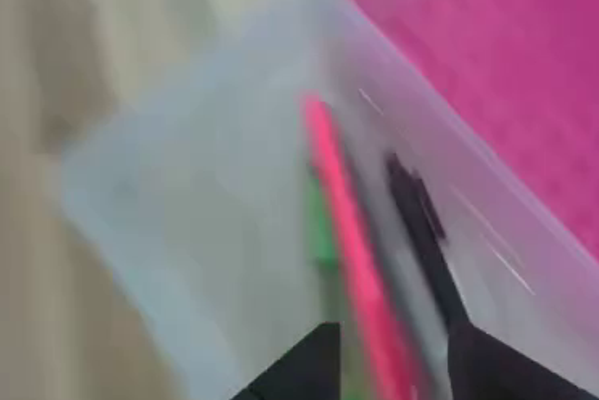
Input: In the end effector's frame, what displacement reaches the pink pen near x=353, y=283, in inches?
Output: 0.3 inches left; 1.0 inches down; 3.5 inches forward
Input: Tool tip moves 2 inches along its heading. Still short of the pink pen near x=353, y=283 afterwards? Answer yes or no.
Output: yes
